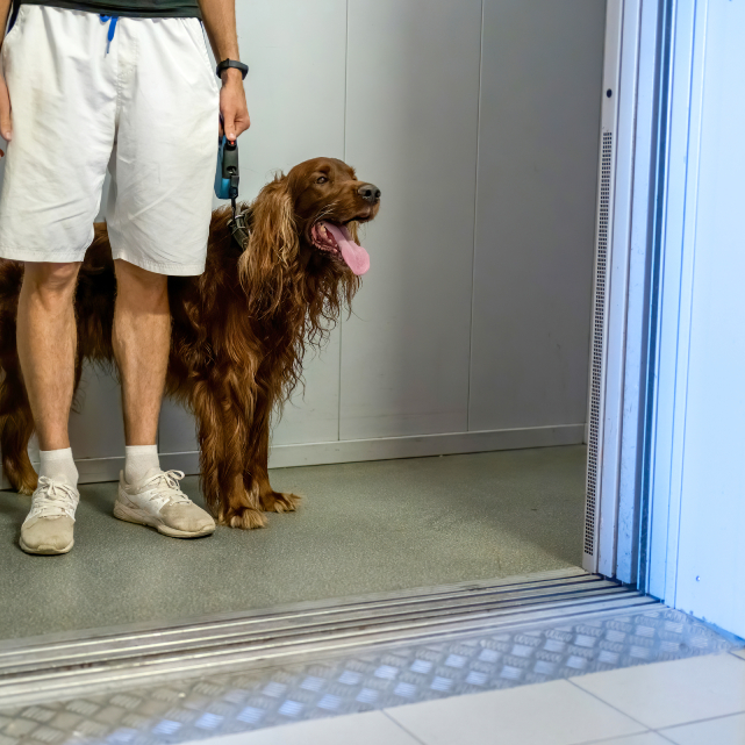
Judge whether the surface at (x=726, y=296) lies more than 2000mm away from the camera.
yes
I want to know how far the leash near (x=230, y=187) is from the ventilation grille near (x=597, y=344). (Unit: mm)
It comes to 808mm.
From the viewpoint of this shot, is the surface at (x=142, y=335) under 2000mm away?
no
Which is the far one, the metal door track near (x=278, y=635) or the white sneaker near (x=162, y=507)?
The white sneaker is the more distant one.
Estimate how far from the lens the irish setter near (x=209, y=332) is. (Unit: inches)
128.6in.
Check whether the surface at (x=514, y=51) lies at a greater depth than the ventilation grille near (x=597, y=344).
yes
